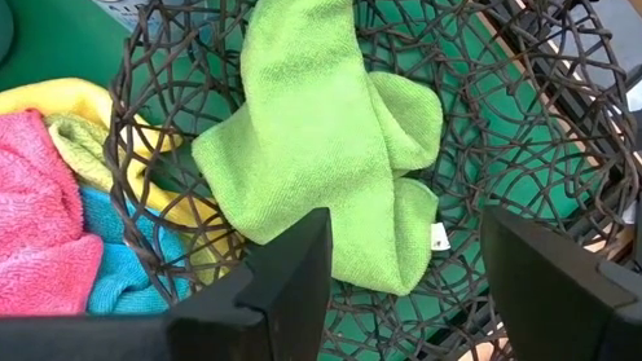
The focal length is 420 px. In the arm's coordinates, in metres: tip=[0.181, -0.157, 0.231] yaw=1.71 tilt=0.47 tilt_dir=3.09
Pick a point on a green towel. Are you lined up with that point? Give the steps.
Green towel: at (326, 149)
Spot straight below the gripper: (358, 216)
Gap right in the image ≈ -0.020 m
Gap up in the image ≈ 0.041 m
Image right, in the arm's axes = (cos(yaw), sin(yaw)) = (cos(1.71), sin(1.71)) = (-0.139, 0.990)
Image up, in the arm's axes = (-sin(yaw), cos(yaw)) = (-0.990, -0.139)
Move = gap right * image right + gap up * image up = -0.020 * (-0.139, 0.990) + 0.041 * (-0.990, -0.139) = (-0.038, -0.025) m
Goal = tip + move = (0.181, -0.157) + (-0.038, -0.025) = (0.143, -0.182) m
Distance to move = sqrt((-0.038)^2 + (-0.025)^2) = 0.045 m
Lined up (within 0.02 m)? 0.045 >= 0.02, so no
